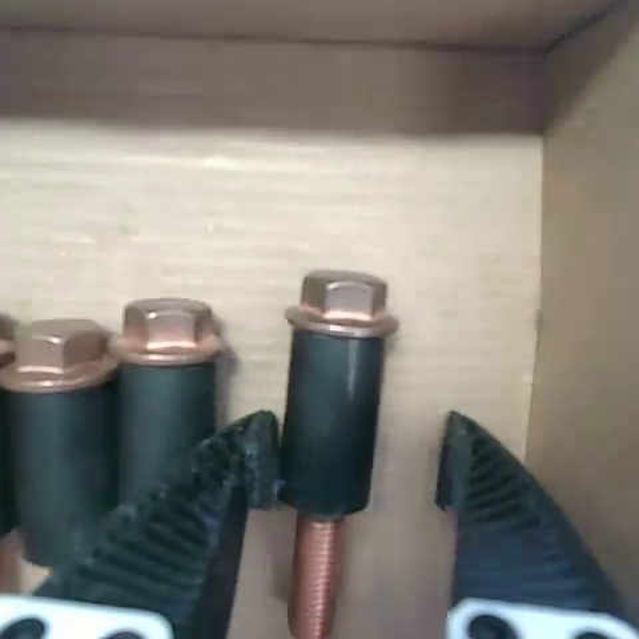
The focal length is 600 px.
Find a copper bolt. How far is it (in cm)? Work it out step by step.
Pixel: (168, 332)
Opposite edges: (123, 332), (216, 332)
Apparent span = 216 - 123 = 93 px
Actual span ≈ 1.7 cm
Distance from the camera = focal length × actual span / apparent span = 600 × 1.7 / 93 = 11.0 cm
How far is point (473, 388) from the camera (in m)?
0.128
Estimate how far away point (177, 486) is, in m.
0.098
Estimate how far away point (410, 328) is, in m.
0.126
